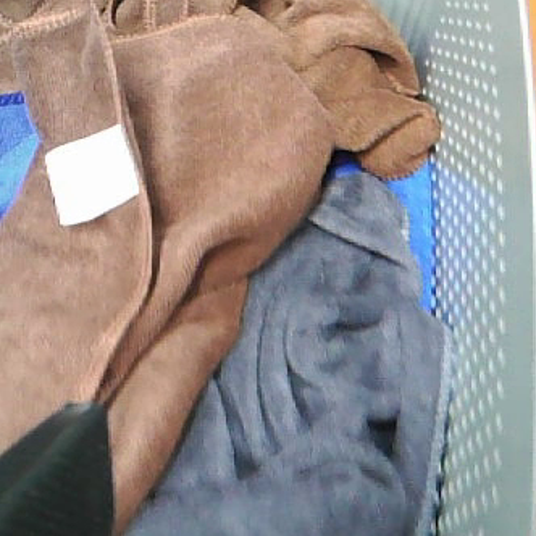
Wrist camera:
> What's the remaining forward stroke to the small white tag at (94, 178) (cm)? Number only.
17.3
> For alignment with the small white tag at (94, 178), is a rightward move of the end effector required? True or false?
False.
